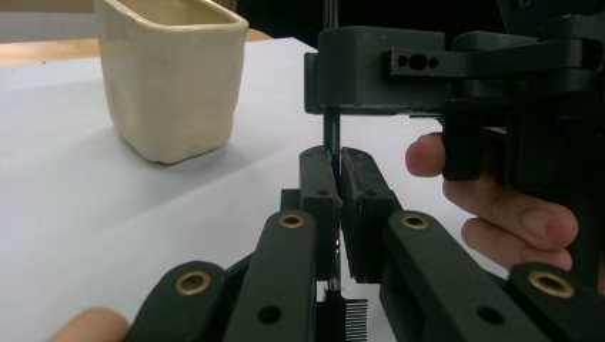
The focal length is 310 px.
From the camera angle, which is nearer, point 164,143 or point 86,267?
point 86,267

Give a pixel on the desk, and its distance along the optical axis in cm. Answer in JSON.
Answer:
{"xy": [70, 198], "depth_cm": 20.0}

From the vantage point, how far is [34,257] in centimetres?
16.7

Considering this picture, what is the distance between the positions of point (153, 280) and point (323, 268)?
0.134 meters

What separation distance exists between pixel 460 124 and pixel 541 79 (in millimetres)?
41

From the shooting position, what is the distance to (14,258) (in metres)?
0.164

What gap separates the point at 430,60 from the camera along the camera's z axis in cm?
9.6

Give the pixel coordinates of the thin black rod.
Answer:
(331, 134)

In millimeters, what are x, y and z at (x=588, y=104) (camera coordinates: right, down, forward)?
(88, -20, 94)

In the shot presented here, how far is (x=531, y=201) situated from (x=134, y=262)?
20.1 centimetres

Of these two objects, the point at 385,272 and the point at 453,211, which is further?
the point at 453,211

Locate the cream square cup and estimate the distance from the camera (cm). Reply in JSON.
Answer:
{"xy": [171, 79], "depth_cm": 19.4}

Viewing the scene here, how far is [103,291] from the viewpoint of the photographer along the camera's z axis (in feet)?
0.534

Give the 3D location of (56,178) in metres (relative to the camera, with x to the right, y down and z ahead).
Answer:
(-0.167, 0.006, 0.209)

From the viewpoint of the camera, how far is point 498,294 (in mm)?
51

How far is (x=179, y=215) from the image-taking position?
0.692 ft

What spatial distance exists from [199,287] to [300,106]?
336mm

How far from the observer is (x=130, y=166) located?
9.20 inches

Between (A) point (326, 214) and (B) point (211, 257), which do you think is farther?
(B) point (211, 257)

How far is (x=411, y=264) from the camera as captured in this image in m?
0.061
